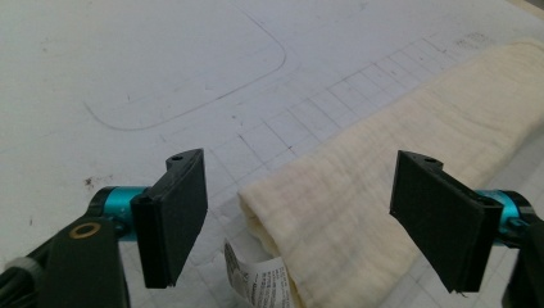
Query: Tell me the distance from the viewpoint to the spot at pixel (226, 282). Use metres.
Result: Somewhere near 0.121 metres.
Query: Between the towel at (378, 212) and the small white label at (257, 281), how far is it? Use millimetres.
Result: Roughly 72 millimetres in a straight line.
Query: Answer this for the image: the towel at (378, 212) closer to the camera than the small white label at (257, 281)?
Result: no
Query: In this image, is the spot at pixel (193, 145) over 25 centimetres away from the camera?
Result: no
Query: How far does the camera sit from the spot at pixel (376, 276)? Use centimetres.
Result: Close to 11.8 centimetres.
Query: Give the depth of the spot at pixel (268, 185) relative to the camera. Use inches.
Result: Roughly 4.9 inches from the viewpoint.
